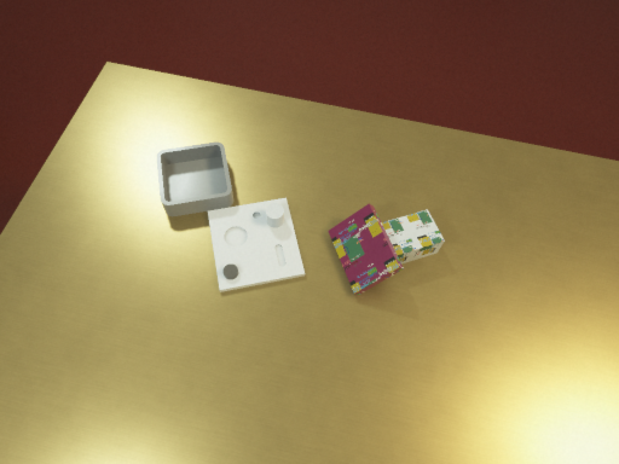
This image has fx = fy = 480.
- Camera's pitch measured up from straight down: 29°
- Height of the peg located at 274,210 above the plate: 0.032 m
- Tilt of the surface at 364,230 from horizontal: 39°
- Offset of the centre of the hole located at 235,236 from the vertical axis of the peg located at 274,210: 0.076 m
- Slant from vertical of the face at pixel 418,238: 90°
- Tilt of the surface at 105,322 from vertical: 90°
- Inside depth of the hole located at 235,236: 0.005 m
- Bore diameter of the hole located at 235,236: 0.041 m
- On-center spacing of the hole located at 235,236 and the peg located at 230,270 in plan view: 0.070 m
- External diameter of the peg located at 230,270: 0.025 m
